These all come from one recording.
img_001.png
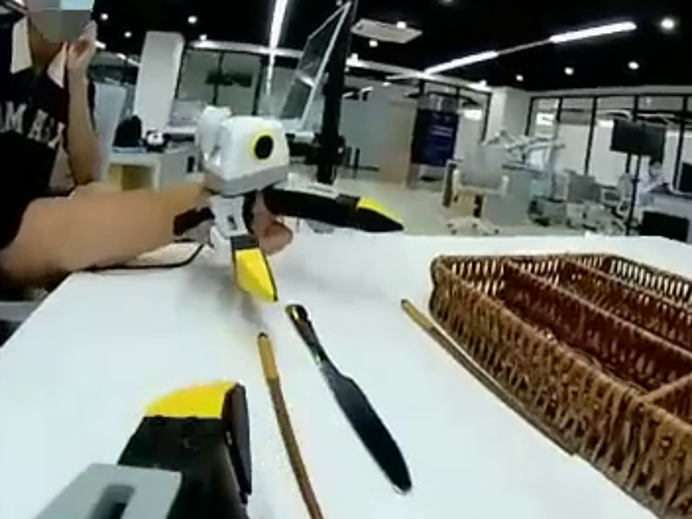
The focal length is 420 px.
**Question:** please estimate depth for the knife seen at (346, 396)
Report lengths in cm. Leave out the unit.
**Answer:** 25.9

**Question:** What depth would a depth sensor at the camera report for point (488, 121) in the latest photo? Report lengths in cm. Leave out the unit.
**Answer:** 484.8

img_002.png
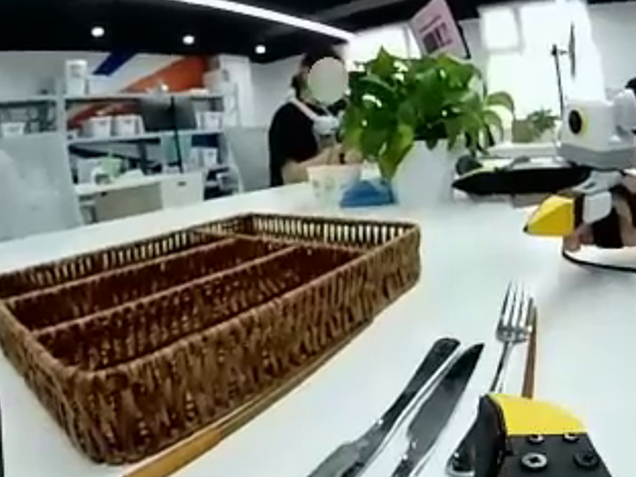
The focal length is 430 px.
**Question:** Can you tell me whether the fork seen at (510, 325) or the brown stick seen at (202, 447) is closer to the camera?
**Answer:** brown stick

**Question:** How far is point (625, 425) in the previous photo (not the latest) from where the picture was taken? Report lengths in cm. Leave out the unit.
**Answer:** 15.5

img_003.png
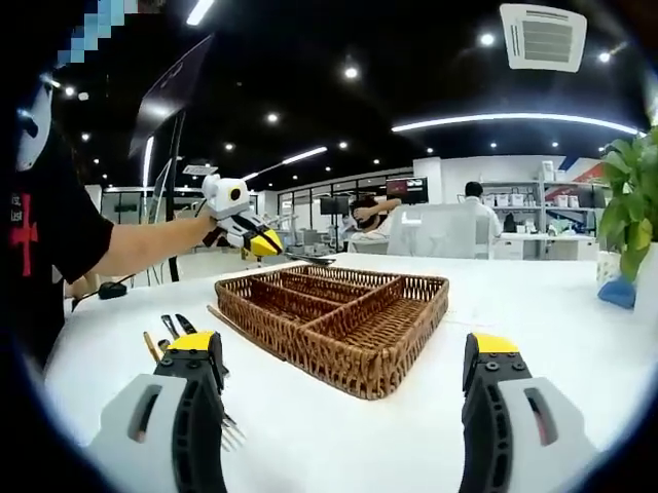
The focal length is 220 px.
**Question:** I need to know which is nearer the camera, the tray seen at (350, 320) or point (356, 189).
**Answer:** tray seen at (350, 320)

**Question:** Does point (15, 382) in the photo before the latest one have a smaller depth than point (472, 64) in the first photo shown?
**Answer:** Yep

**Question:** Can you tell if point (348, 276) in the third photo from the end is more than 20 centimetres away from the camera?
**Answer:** Yep

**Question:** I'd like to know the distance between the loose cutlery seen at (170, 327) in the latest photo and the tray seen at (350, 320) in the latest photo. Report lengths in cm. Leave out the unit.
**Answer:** 28.7

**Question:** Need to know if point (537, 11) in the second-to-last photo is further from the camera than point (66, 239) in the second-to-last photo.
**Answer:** Yep

